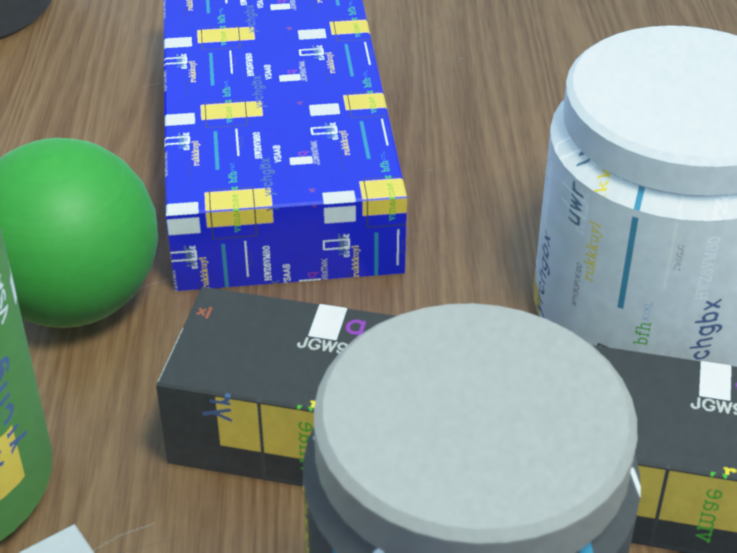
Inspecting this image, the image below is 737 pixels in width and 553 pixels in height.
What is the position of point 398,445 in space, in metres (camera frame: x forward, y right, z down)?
(0.284, 0.006, 0.035)

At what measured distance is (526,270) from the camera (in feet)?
1.686

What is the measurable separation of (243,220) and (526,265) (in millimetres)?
110

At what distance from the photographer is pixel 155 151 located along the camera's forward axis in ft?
1.874

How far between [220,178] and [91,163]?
0.054m

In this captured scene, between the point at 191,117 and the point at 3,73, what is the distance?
137 mm

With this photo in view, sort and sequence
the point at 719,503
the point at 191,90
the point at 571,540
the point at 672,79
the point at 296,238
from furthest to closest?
the point at 191,90
the point at 296,238
the point at 672,79
the point at 719,503
the point at 571,540

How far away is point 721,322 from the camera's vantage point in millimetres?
445

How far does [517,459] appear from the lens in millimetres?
281

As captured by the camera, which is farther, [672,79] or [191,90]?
[191,90]

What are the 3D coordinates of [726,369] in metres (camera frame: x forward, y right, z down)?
(0.421, 0.111, 0.029)

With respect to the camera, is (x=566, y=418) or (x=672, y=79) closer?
(x=566, y=418)

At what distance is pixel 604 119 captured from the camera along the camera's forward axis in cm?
42.0

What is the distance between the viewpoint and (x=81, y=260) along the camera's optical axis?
44.9 cm

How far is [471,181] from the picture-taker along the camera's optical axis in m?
0.555

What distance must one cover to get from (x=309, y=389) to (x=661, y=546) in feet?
0.387

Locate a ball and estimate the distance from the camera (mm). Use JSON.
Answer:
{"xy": [74, 230], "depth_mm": 447}

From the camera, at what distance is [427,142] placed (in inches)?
22.68
